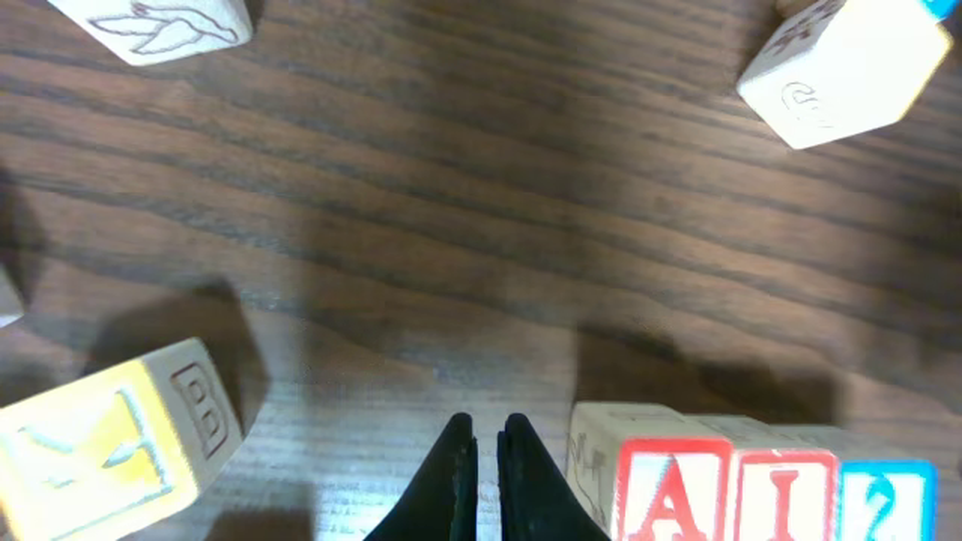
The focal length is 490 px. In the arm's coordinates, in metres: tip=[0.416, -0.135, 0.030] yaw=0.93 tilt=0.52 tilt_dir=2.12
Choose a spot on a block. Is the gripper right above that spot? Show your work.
Block: pixel (155, 30)
Where the gripper would land: (451, 399)
Gap right in the picture ≈ -0.068 m
Gap up in the picture ≈ 0.085 m
Picture right, in the arm's axes = (cos(yaw), sin(yaw)) = (cos(0.93), sin(0.93)) = (0.598, 0.802)
Picture up, in the arm's axes = (-sin(yaw), cos(yaw)) = (-0.802, 0.598)
Move = gap right × picture right + gap up × picture up = -0.068 × (0.598, 0.802) + 0.085 × (-0.802, 0.598) = (-0.109, -0.004) m
Goal = tip + move = (0.416, -0.135) + (-0.109, -0.004) = (0.307, -0.139) m
Distance to move = √((-0.109)² + (-0.004)²) = 0.109 m
Lined up (within 0.02 m)? 0.109 ≥ 0.02, so no
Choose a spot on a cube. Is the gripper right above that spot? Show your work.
Cube: pixel (647, 475)
Where the gripper would land: (451, 399)
Gap right in the picture ≈ 0.040 m
Gap up in the picture ≈ -0.012 m
Picture right, in the arm's axes = (cos(yaw), sin(yaw)) = (cos(0.93), sin(0.93)) = (0.598, 0.802)
Picture up, in the arm's axes = (-sin(yaw), cos(yaw)) = (-0.802, 0.598)
Move = gap right × picture right + gap up × picture up = 0.040 × (0.598, 0.802) + (-0.012) × (-0.802, 0.598) = (0.034, 0.025) m
Goal = tip + move = (0.416, -0.135) + (0.034, 0.025) = (0.450, -0.110) m
Distance to move = √(0.034² + 0.025²) = 0.042 m
Lined up (within 0.02 m)? 0.042 ≥ 0.02, so no
